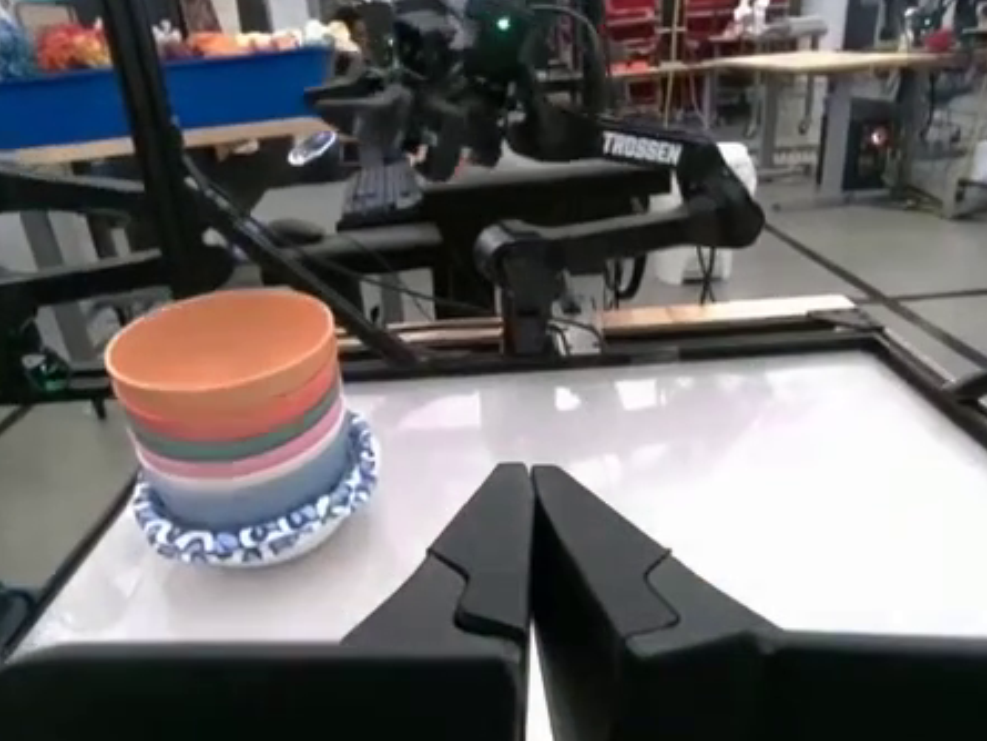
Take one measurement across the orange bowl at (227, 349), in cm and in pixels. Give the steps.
True size ≈ 15.3 cm
Opposite edges: (113, 384), (333, 324)
Size in pixels = √((333 - 113)² + (384 - 324)²) = 228 px
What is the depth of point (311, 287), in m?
0.818
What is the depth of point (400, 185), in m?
1.427
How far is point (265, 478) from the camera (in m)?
0.486
